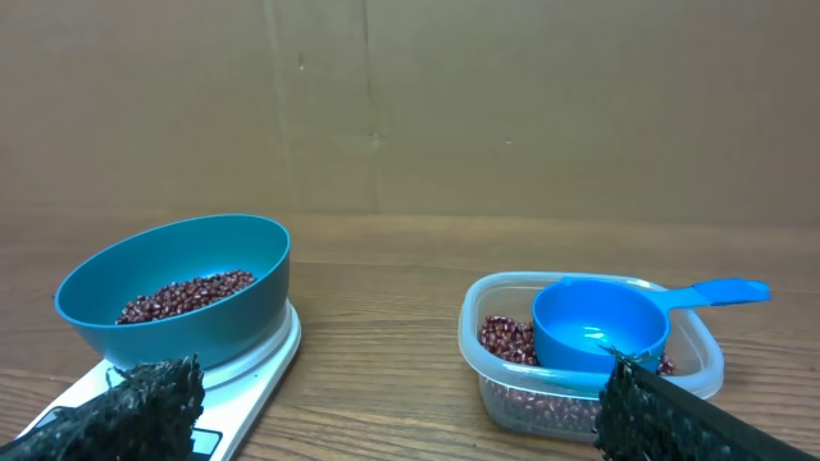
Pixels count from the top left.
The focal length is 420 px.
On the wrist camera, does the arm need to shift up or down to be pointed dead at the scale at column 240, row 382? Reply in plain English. To aim directly at the scale, the end effector must shift, in its own camera frame, down.
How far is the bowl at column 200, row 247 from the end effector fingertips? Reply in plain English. From the end effector fingertips to the bowl at column 200, row 247 it is 14.5 inches.
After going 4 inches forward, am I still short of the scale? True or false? true
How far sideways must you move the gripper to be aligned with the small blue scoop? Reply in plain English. To line the gripper up with the small blue scoop, it needs to move 5.8 inches to the right.
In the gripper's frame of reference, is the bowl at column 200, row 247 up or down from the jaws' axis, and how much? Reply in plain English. In the gripper's own frame, the vertical correction needed to align with the bowl at column 200, row 247 is 4.5 inches down.
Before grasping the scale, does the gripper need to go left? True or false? true
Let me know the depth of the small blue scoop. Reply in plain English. Seen from the camera, the small blue scoop lies at a depth of 12.9 inches.
